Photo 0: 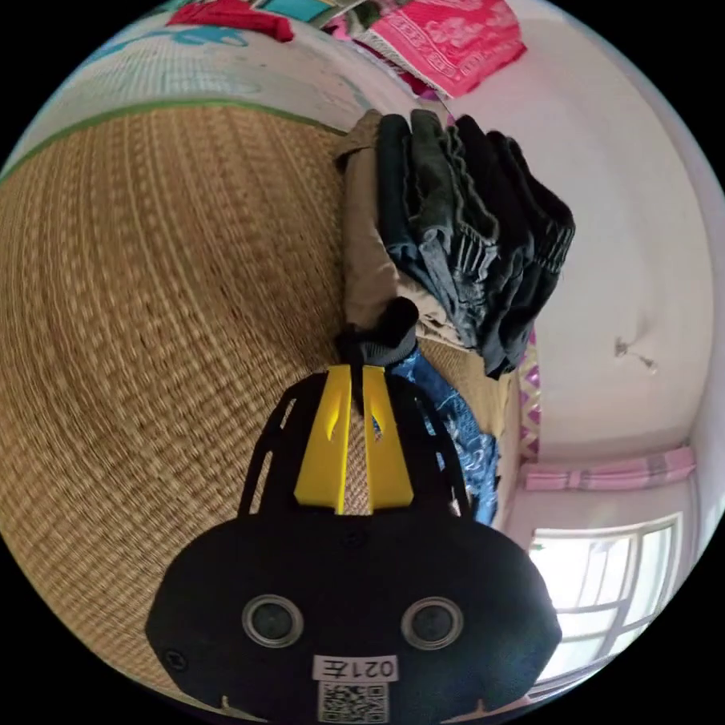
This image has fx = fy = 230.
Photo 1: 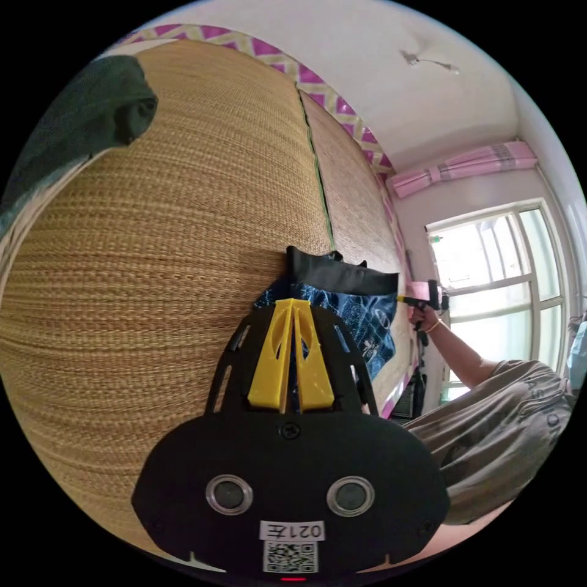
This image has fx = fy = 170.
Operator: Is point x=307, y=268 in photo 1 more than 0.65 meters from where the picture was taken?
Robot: No.
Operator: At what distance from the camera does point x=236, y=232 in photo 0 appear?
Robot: 0.151 meters.
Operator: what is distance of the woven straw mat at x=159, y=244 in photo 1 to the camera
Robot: 0.170 meters.
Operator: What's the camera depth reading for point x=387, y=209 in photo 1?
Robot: 1.398 meters.
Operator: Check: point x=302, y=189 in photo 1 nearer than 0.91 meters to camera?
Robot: Yes.
